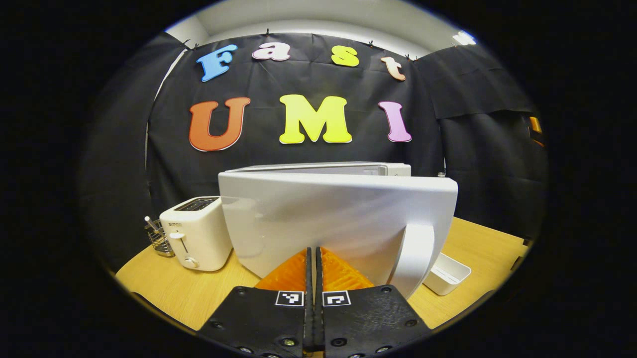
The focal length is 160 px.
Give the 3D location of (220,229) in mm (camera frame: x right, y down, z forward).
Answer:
(-216, 122, 292)

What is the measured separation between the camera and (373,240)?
0.401 feet

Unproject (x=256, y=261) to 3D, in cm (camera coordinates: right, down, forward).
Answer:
(-10.1, 15.0, 21.9)

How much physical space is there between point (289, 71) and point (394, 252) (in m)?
0.91

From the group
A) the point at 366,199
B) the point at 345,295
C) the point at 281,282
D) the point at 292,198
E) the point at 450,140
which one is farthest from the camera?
the point at 450,140

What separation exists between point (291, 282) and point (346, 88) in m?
0.91

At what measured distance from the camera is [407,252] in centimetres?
9.1

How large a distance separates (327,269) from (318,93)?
81.3cm

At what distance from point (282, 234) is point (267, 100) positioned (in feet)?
2.29

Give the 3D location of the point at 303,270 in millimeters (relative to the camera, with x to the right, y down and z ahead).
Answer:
(-11, 77, 105)

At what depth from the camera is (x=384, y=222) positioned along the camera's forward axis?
4.56 inches

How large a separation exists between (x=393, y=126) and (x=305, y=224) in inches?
32.86

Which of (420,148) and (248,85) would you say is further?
(420,148)

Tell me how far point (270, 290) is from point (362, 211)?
94 mm

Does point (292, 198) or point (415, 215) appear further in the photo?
point (292, 198)

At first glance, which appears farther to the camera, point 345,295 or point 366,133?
point 366,133

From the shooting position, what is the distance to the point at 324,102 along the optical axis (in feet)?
2.25

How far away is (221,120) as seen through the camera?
0.57 metres

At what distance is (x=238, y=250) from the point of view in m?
0.24

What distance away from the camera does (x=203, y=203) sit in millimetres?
300

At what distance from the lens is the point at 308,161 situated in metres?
0.69

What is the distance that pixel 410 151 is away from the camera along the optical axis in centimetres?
77.8

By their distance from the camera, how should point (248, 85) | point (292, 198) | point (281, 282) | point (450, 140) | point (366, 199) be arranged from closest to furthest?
point (281, 282) → point (366, 199) → point (292, 198) → point (248, 85) → point (450, 140)
